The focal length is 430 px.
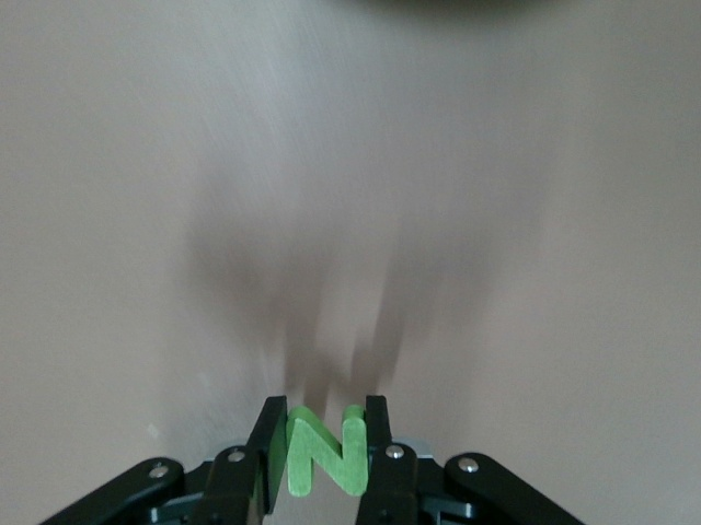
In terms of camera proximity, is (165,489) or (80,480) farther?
(80,480)

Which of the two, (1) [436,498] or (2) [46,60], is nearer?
(1) [436,498]

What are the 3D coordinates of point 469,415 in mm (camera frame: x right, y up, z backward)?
(51, -66, -184)

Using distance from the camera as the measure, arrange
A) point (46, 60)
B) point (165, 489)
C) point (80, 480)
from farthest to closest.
1. point (80, 480)
2. point (46, 60)
3. point (165, 489)

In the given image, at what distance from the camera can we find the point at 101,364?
0.555 ft

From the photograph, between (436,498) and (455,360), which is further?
(455,360)

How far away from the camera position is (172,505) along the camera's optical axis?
0.104 meters

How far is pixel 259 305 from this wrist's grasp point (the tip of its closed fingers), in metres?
0.051

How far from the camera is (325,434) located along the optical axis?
147 mm

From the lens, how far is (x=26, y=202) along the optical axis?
159 mm

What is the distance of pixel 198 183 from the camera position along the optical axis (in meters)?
0.163

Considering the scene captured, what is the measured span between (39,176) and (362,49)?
0.430ft

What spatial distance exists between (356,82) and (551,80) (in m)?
0.078

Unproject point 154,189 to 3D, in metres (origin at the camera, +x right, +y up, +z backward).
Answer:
(-0.076, 0.029, -0.162)

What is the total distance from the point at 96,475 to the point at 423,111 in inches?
7.89

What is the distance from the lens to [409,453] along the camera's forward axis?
116mm

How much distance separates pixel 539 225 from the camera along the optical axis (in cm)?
17.6

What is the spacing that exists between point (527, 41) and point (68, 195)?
0.187 meters

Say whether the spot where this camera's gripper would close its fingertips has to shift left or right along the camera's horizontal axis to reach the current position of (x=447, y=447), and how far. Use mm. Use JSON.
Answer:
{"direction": "right", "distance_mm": 52}

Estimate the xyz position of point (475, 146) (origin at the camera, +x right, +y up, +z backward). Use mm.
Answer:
(49, 47, -169)

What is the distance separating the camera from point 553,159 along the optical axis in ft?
0.566

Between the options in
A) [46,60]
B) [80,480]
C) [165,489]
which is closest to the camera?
[165,489]

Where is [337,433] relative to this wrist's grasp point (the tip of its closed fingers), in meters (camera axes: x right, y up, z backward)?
(0.004, -0.013, -0.017)

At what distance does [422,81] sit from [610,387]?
156 millimetres

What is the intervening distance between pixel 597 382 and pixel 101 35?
245mm

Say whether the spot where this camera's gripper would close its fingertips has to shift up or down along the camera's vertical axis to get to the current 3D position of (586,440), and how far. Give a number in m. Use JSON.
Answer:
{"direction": "down", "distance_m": 0.020}

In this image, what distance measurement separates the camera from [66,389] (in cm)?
16.9
